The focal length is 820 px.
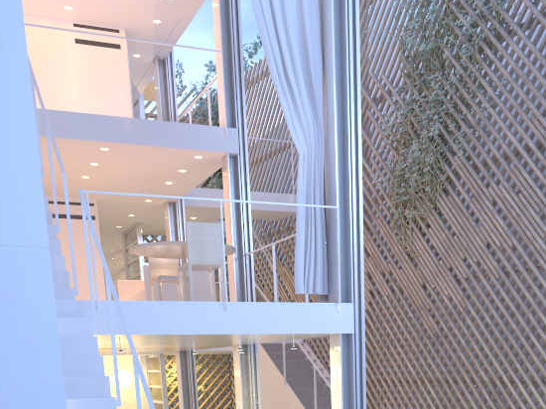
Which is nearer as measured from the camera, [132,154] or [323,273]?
[323,273]

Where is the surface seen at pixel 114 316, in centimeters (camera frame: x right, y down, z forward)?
(-80, 52, 437)

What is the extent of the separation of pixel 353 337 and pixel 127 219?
4997 millimetres

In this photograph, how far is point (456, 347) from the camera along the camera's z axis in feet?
21.7

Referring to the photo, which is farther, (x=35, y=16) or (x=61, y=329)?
(x=35, y=16)

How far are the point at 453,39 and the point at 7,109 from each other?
512 cm

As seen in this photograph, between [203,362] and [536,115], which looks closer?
[536,115]

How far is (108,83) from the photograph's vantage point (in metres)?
7.89

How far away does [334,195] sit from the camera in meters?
4.94

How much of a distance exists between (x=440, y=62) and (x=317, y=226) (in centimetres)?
273

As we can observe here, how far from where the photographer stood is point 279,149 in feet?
31.7

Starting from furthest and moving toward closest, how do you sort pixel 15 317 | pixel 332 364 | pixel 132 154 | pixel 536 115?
pixel 132 154, pixel 536 115, pixel 332 364, pixel 15 317

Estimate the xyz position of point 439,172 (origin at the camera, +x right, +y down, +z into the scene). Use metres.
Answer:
(1.28, -0.25, 6.99)

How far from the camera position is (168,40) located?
326 inches

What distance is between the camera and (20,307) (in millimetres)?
2408

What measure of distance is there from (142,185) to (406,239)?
226cm

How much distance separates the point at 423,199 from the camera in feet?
23.6

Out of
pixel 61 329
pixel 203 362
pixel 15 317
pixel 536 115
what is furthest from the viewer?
pixel 203 362

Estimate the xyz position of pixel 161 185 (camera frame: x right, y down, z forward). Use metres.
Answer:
(-0.93, -0.12, 7.77)

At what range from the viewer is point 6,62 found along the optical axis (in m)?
2.53

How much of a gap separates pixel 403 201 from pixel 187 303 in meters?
3.29

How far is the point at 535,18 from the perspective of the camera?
637 cm

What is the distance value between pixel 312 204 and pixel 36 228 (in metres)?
2.50
